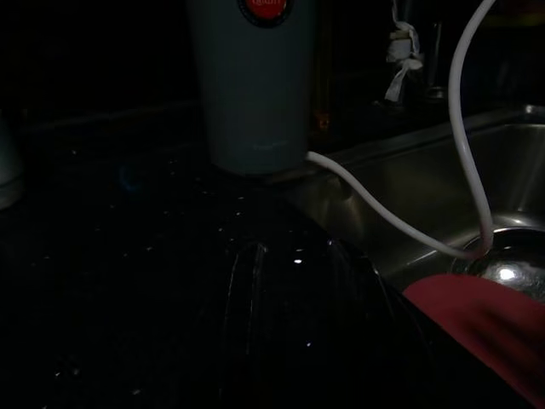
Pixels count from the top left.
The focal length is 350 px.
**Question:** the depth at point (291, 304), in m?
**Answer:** Around 0.185 metres.

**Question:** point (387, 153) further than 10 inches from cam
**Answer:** yes

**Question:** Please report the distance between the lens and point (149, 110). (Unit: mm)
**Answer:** Roughly 394 millimetres from the viewpoint.

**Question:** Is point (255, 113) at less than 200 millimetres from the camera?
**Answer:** no

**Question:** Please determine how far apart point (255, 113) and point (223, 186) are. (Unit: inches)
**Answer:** Estimated: 3.0 inches.

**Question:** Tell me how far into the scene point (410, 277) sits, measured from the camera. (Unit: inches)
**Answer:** It's roughly 19.9 inches from the lens.

